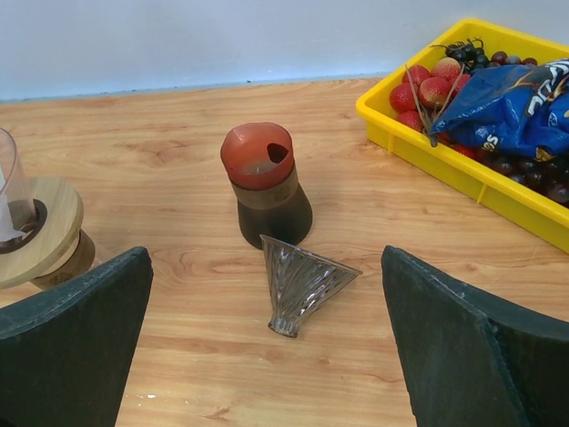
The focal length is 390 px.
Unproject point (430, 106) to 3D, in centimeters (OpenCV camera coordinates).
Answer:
(17.6, -13.0, 47.9)

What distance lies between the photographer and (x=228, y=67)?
0.67m

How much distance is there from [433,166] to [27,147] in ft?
2.15

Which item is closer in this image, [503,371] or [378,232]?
[503,371]

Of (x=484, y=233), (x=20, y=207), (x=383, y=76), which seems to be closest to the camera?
(x=20, y=207)

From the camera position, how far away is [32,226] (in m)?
0.34

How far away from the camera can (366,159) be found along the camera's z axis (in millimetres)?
528

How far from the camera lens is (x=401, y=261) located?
0.425ft

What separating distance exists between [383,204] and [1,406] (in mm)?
452

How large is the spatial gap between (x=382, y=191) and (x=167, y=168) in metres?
0.31

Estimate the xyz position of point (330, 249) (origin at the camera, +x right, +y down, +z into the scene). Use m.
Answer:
(0.052, 0.042, 0.456)

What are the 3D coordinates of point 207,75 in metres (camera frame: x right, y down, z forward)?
(-0.139, -0.247, 0.688)

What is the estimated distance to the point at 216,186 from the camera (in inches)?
21.19

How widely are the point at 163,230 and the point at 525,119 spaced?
0.43 metres

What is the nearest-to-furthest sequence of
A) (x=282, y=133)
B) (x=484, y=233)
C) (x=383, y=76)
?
(x=282, y=133) < (x=484, y=233) < (x=383, y=76)

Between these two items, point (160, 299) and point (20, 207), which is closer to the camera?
point (20, 207)

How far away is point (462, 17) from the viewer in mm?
570

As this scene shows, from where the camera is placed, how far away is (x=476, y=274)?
0.41m

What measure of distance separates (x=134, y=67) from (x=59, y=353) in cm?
70.8

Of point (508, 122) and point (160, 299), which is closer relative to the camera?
point (508, 122)

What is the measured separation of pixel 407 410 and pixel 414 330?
0.28m

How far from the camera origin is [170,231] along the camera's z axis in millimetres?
504

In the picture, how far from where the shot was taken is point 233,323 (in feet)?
1.37
